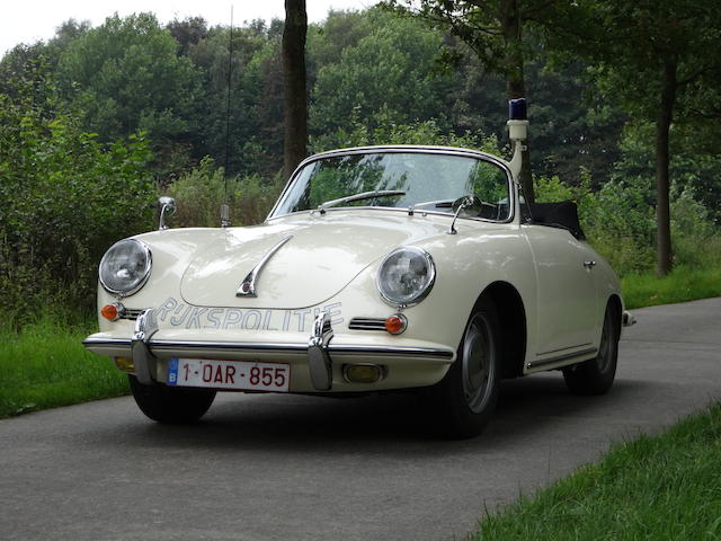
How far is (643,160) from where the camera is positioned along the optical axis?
203ft

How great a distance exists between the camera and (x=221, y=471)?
17.7ft

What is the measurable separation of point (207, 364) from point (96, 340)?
0.66 m

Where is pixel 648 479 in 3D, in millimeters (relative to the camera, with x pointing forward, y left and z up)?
(4746, -1043, -757)

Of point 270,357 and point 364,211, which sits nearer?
point 270,357

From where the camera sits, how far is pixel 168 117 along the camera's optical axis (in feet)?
253

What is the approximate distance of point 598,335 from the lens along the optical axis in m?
8.14

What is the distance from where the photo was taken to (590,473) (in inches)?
198

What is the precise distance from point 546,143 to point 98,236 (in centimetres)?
6084

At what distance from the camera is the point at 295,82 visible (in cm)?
1295

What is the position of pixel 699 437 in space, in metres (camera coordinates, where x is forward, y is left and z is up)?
(5.85, -1.51, -0.75)

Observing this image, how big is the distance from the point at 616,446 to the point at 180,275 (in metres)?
2.23

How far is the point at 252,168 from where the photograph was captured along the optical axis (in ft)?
251

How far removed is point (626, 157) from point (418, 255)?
58372mm

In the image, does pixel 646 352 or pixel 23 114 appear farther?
pixel 23 114

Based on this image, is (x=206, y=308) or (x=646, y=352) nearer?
(x=206, y=308)

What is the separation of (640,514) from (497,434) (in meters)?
2.40

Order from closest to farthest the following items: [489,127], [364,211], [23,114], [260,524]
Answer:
[260,524], [364,211], [23,114], [489,127]

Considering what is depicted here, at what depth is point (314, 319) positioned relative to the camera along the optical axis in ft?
19.2

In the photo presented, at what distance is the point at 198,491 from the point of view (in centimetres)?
495

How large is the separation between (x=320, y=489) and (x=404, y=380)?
102 cm

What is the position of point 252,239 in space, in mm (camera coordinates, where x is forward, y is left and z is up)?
(6691, 549, 158)

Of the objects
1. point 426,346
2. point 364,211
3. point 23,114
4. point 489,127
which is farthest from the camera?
point 489,127
